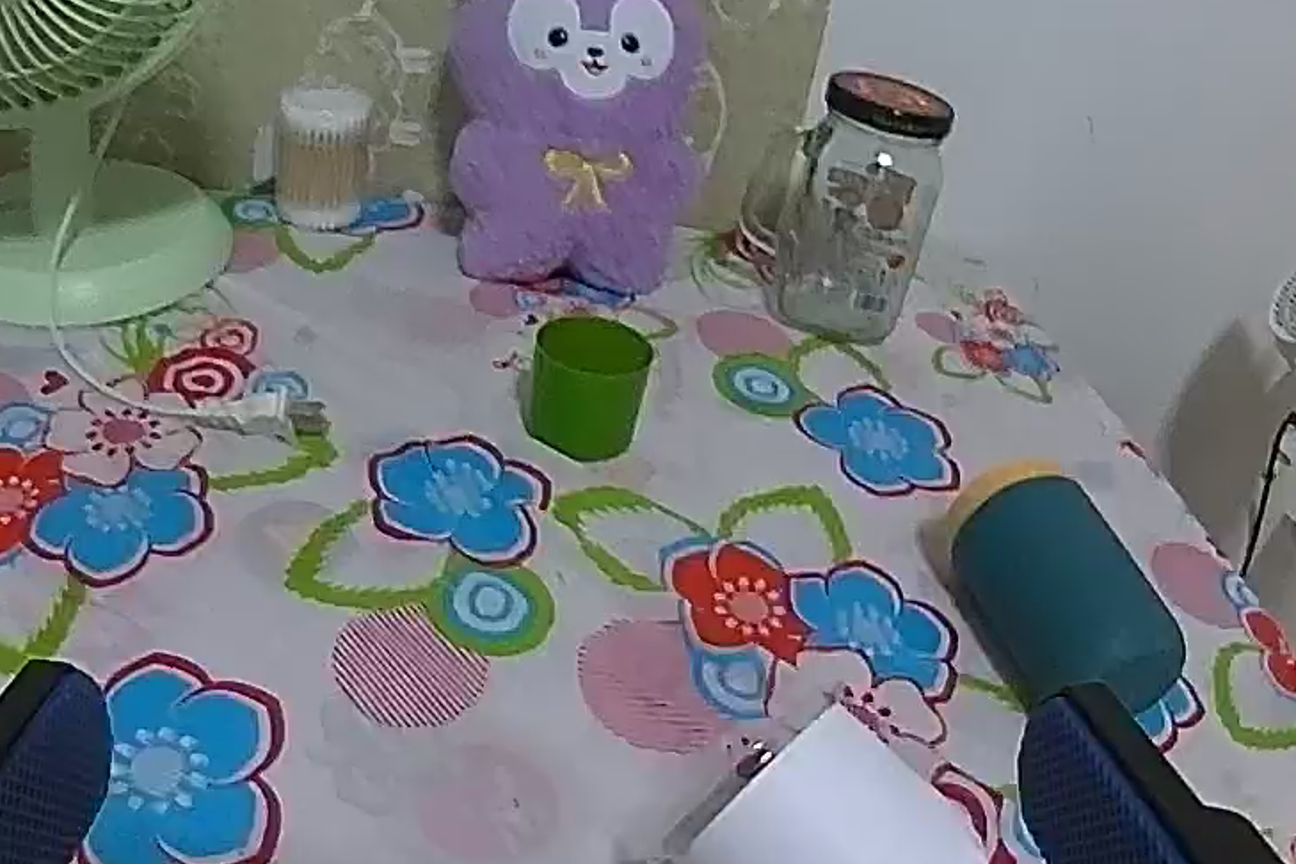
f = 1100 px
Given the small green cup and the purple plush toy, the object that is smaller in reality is the small green cup.
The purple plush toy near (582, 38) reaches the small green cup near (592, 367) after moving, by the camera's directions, 0.003 m right, 0.176 m down and 0.068 m back.
